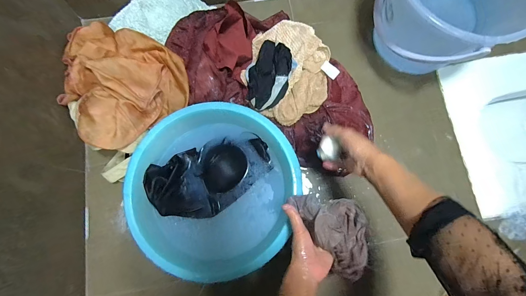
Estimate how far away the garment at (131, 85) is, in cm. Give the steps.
Edge pixels: (57, 98), (189, 98)
Physical span ≈ 28.5 cm
Span in the image = 189 − 57 = 132 px
Focal length ≈ 250 px
Distance = focal length × physical span / span in the image = 250 × 28.5 / 132 = 54.0 cm
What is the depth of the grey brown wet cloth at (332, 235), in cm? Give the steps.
Edge pixels: (303, 194), (357, 280)
Physical span ≈ 17.5 cm
Span in the image = √((357 − 303)² + (280 − 194)²) = 102 px
Distance = focal length × physical span / span in the image = 250 × 17.5 / 102 = 42.9 cm
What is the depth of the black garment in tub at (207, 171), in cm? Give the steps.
Edge pixels: (148, 201), (270, 155)
Physical span ≈ 28.0 cm
Span in the image = √((270 − 148)² + (201 − 155)²) = 130 px
Distance = focal length × physical span / span in the image = 250 × 28.0 / 130 = 53.8 cm
